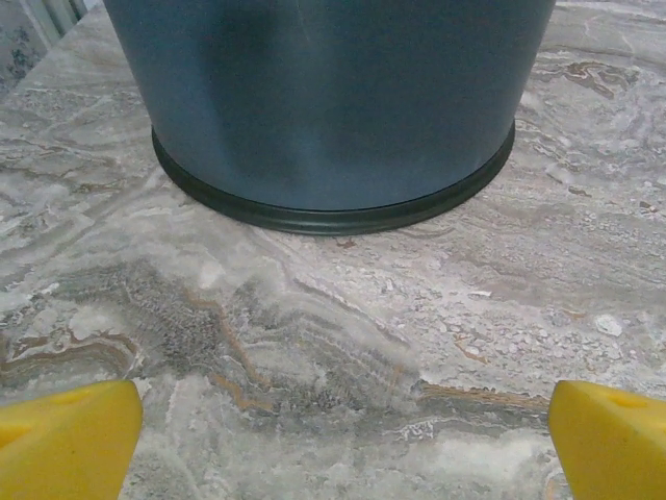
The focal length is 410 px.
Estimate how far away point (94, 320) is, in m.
0.176
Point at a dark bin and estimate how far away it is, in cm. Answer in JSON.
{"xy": [315, 117], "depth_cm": 15.9}
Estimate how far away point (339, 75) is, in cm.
14.6
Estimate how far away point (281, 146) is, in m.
0.172
